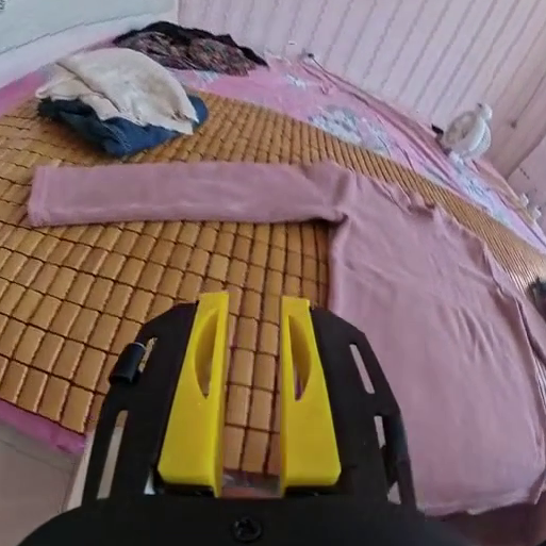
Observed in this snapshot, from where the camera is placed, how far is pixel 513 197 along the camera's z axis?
45.63 inches

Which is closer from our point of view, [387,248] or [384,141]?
[387,248]

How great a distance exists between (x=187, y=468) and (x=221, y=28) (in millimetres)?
1831

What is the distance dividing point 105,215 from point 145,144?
0.17 meters

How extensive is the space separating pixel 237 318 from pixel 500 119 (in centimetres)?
210.3

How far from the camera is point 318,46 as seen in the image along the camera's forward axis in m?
1.32

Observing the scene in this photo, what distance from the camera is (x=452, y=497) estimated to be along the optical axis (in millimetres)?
238

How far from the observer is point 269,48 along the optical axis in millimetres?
1352

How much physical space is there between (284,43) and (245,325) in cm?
164.4

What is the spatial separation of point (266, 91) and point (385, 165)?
0.42 metres

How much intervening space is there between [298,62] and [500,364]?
1503 millimetres

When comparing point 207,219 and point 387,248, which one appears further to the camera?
point 387,248

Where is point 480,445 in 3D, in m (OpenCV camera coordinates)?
(0.263, 0.209, 0.282)

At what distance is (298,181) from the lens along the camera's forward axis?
1.539 ft

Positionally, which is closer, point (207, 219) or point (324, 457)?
point (324, 457)

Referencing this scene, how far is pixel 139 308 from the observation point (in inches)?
10.43

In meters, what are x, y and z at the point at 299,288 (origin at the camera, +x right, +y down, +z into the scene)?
(0.031, 0.018, 0.344)

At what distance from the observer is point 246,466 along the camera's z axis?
211 mm

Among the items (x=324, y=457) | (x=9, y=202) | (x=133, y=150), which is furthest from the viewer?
(x=133, y=150)

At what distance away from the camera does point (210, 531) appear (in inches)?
1.61

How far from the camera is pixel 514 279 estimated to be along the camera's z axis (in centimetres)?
61.8

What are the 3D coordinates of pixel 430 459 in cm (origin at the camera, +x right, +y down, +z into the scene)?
(17.0, 19.4, 25.5)

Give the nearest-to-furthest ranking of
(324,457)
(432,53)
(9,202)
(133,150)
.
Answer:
(324,457), (9,202), (133,150), (432,53)
